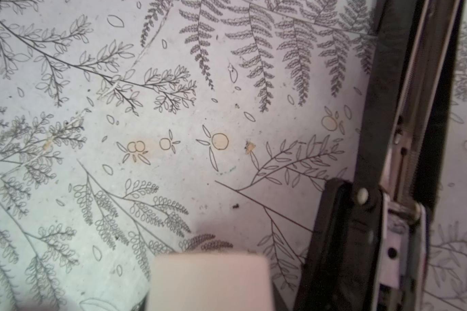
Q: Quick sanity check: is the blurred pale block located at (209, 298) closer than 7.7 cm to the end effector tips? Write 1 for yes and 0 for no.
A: 1
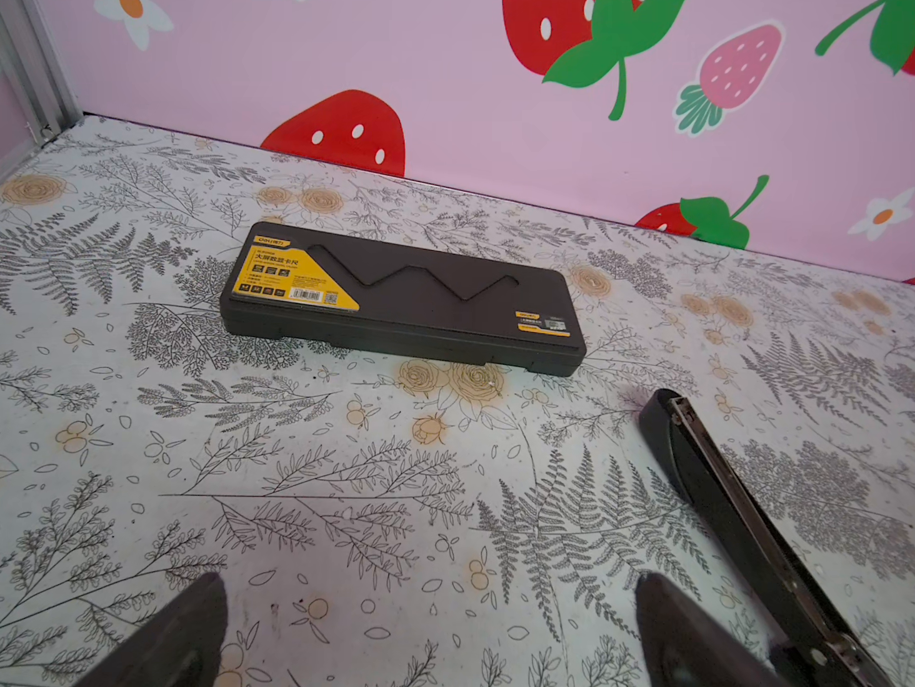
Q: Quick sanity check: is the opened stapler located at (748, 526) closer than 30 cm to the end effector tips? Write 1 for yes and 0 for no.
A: 1
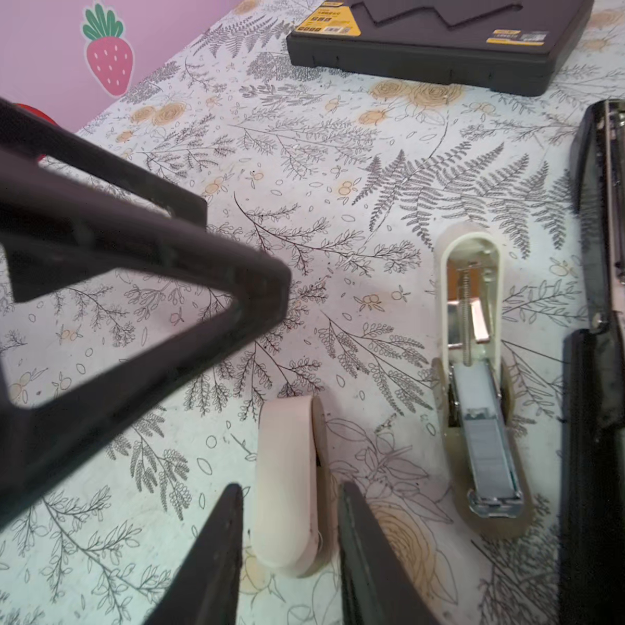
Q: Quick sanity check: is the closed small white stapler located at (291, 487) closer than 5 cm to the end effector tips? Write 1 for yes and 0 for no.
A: 1
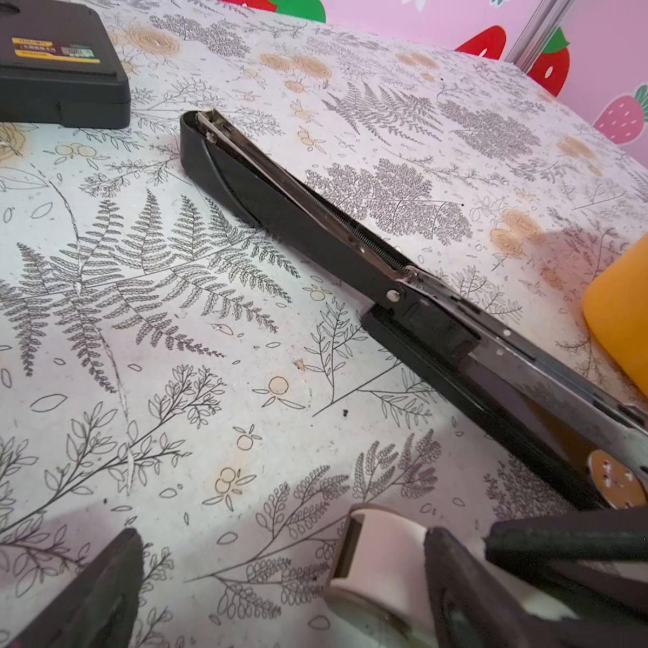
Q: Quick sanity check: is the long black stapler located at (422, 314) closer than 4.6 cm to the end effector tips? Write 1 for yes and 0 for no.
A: 0
